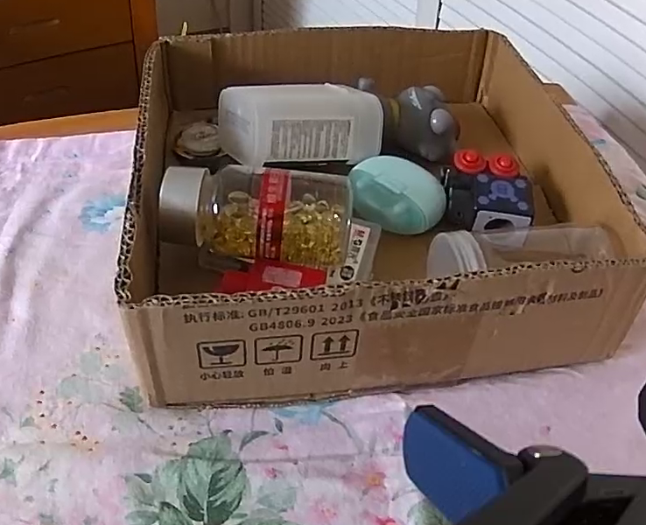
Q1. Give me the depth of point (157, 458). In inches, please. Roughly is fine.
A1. 11 in

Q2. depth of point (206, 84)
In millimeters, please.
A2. 445 mm

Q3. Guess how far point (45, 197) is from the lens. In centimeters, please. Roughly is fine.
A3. 40 cm

